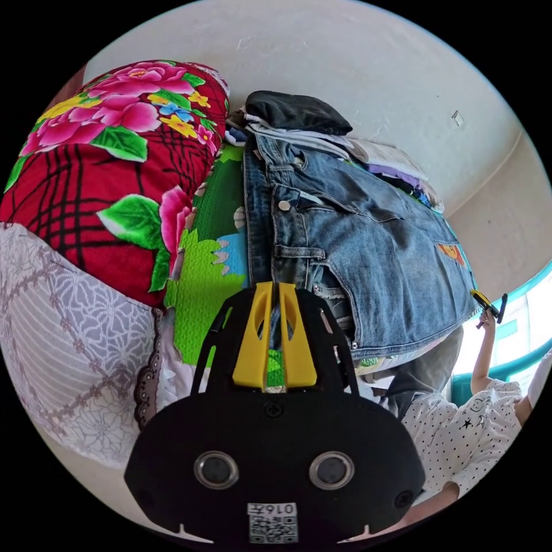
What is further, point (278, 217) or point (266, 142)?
point (266, 142)

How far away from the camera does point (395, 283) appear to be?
0.278 meters

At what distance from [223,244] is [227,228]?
0.112 feet

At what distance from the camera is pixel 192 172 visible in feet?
0.656

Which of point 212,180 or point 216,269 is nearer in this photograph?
point 216,269

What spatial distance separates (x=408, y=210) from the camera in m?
0.550

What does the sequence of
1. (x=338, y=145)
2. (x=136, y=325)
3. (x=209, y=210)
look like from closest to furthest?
(x=136, y=325) → (x=209, y=210) → (x=338, y=145)

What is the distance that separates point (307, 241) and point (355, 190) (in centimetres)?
35.5

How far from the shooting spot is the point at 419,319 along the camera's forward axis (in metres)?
0.288

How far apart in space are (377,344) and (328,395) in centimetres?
25.1

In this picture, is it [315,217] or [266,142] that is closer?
[315,217]

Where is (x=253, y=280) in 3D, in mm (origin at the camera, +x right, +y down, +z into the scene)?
(-36, -3, 231)

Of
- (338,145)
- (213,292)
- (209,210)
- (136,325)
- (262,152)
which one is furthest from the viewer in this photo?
(338,145)

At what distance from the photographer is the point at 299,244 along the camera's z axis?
0.234 metres

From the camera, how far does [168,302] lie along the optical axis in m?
0.189

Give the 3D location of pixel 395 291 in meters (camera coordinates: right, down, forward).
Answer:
(0.232, 0.018, 0.274)

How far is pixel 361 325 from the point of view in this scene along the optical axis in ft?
0.766

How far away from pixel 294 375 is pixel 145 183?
0.708 ft

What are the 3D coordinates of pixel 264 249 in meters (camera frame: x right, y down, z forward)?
(-0.021, -0.049, 0.245)

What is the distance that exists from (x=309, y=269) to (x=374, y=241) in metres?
0.176

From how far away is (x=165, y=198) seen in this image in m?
0.143

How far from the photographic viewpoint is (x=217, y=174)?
1.025 ft

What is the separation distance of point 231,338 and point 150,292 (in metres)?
0.110
